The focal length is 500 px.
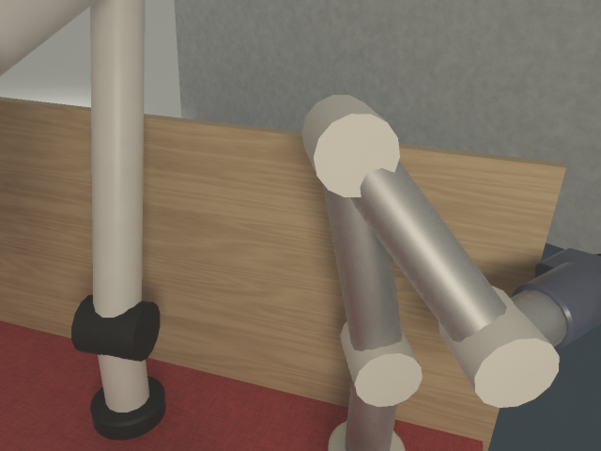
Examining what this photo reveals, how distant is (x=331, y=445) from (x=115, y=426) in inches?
12.24

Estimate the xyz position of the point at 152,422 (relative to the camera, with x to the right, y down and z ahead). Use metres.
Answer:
(-0.221, 0.294, 0.744)

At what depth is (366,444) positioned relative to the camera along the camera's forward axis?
0.652 metres

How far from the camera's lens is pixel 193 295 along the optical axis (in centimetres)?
80.7

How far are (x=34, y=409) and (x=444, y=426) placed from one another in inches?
25.16

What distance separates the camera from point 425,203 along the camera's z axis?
479 mm

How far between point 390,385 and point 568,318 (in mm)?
212

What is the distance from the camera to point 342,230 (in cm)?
51.9

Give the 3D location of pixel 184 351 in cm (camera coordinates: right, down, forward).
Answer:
(-20.1, 21.9, 86.4)

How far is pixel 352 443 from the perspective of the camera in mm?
666

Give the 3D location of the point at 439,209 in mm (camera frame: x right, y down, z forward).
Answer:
(177, -21, 628)

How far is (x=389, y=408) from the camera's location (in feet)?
2.064

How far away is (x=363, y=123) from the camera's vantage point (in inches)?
17.70

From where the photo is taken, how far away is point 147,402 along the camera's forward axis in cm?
75.5

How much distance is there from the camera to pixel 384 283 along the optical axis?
0.547m

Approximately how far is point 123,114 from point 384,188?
1.150ft

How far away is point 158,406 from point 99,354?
126 mm

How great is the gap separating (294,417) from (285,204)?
34.5cm
